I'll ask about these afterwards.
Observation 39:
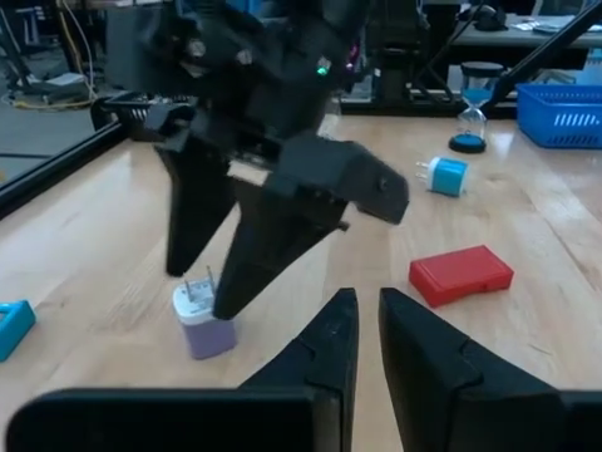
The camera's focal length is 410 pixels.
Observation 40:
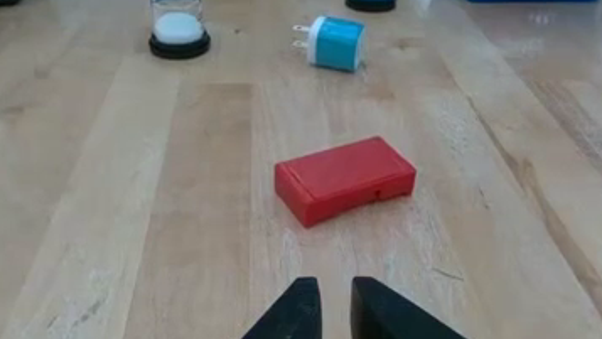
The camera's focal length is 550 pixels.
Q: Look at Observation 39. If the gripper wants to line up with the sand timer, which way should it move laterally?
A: Right.
